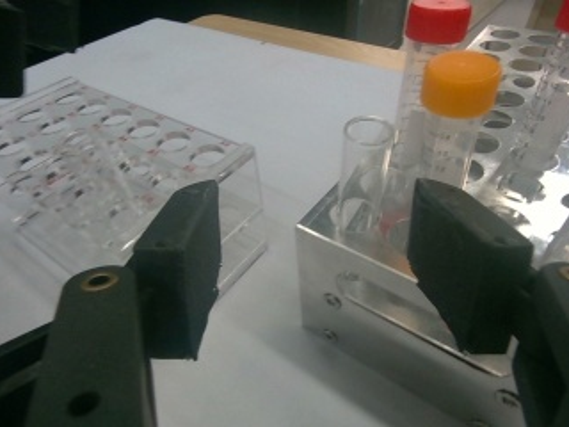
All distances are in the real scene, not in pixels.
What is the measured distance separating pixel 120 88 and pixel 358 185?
357mm

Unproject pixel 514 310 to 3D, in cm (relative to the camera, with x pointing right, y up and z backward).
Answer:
(4.7, -2.0, -7.7)

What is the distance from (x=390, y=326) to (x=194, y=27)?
19.85 inches

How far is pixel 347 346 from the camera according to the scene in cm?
17.8

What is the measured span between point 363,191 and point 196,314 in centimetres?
7.3

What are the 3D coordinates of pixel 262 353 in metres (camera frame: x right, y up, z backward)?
(-0.011, -0.067, -0.186)

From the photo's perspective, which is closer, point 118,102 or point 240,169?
point 240,169

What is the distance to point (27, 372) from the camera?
0.206 ft

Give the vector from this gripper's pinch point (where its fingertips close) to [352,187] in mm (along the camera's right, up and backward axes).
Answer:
(13, 15, -17)

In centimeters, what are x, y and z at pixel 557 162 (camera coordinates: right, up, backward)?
(11.5, 2.1, -16.0)

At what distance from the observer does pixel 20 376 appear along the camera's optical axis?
62 mm

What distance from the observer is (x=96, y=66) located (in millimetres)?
444

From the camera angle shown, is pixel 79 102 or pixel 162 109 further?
pixel 162 109

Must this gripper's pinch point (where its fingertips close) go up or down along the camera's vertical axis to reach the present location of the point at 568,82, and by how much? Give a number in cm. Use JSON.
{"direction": "up", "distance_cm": 5.3}

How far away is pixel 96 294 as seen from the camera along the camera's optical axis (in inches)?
2.62

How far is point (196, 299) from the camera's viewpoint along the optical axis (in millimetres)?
81

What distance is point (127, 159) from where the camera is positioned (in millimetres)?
187

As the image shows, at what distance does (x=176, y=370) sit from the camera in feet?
0.596

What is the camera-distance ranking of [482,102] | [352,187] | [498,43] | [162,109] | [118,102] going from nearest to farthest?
[482,102]
[352,187]
[118,102]
[498,43]
[162,109]

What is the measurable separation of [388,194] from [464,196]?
0.061m

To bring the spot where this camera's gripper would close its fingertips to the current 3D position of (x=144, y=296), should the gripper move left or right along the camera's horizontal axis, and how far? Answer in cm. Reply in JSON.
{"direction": "left", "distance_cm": 3.6}

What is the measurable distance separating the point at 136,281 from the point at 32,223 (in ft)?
0.774

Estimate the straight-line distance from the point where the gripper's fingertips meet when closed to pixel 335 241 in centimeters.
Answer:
2.7

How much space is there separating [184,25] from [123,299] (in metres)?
0.554

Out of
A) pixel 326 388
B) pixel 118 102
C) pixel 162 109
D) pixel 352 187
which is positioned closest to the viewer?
pixel 352 187

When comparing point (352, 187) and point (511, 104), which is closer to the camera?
point (352, 187)

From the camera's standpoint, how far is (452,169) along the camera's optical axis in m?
0.127
